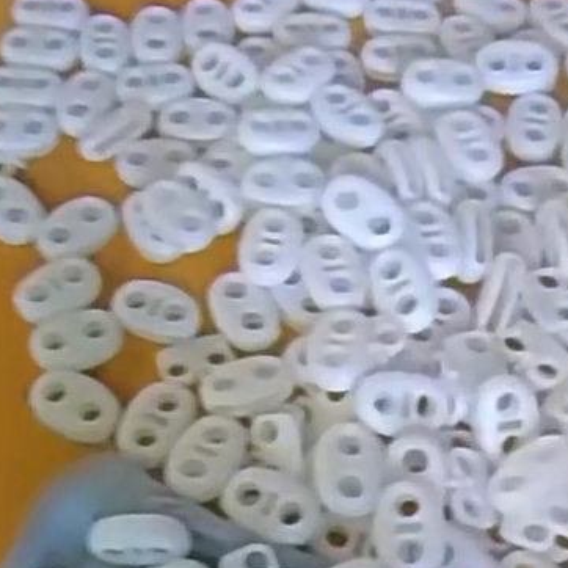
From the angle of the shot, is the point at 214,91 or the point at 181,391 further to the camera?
the point at 214,91

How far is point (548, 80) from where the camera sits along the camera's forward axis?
303 mm

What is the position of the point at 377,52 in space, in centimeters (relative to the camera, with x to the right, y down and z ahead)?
(2.7, -6.6, 31.4)

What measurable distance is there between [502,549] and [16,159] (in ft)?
0.541

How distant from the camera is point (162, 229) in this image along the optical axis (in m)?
0.272

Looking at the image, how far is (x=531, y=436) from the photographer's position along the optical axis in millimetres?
243

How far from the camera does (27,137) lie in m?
0.293

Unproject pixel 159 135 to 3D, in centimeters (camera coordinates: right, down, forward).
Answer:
(-3.5, -4.1, 29.4)

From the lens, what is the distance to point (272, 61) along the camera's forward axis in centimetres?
31.2

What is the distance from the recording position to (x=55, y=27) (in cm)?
31.7

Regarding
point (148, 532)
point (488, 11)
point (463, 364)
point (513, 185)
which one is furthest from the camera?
point (488, 11)

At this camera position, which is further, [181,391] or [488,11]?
[488,11]

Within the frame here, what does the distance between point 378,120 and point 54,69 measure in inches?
3.76

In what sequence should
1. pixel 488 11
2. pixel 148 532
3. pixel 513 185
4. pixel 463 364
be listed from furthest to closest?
pixel 488 11, pixel 513 185, pixel 463 364, pixel 148 532

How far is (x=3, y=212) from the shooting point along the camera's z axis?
27.9 centimetres

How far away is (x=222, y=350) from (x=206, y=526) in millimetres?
51

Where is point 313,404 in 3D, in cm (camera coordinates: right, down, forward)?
(0.7, 2.9, 25.0)

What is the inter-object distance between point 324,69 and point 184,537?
5.57 inches

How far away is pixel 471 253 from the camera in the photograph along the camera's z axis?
268 millimetres

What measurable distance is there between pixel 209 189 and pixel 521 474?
107 mm

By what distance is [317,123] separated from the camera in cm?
29.1

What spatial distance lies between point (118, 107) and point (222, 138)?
0.031m

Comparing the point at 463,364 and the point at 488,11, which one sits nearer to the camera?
the point at 463,364
